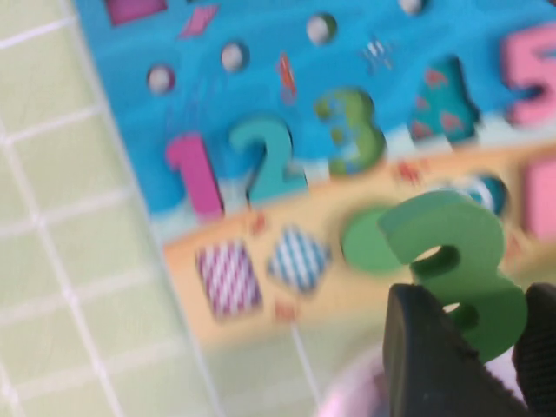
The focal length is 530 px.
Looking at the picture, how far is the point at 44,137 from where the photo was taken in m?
0.251

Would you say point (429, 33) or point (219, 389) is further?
point (219, 389)

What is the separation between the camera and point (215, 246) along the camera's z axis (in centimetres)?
25.0

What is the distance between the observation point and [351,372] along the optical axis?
0.251 metres

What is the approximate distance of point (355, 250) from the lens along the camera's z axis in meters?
0.242

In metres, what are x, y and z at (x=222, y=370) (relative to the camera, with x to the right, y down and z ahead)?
(-0.028, 0.078, 0.263)

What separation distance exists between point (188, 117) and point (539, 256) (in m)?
0.173

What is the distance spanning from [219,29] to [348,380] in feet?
0.567

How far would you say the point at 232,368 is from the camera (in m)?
0.263

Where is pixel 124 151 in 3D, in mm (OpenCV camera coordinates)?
(-73, -29, 250)

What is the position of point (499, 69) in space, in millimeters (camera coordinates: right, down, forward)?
(95, -62, 230)

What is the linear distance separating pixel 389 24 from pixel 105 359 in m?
0.209

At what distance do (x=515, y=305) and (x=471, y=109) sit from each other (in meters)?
0.140

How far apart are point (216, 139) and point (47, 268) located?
0.106 metres

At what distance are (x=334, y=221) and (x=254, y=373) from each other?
0.283ft

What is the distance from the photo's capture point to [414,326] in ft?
0.303

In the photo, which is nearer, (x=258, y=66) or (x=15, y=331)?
(x=258, y=66)

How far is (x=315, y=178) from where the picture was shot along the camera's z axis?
242 mm

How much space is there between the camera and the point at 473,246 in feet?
0.362

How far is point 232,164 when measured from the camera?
24.4 cm
